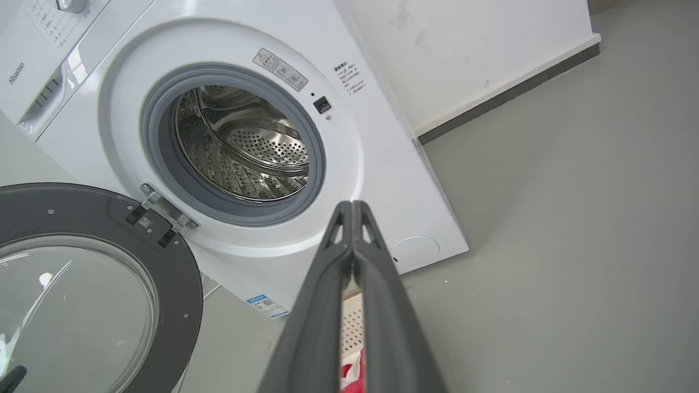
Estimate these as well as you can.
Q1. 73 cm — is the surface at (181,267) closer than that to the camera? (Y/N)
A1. Y

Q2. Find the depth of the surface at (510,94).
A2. 96.2 cm

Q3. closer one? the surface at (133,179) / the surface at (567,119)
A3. the surface at (133,179)

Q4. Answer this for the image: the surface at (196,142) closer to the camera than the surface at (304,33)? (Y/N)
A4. N

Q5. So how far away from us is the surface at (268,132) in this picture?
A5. 87.8 cm

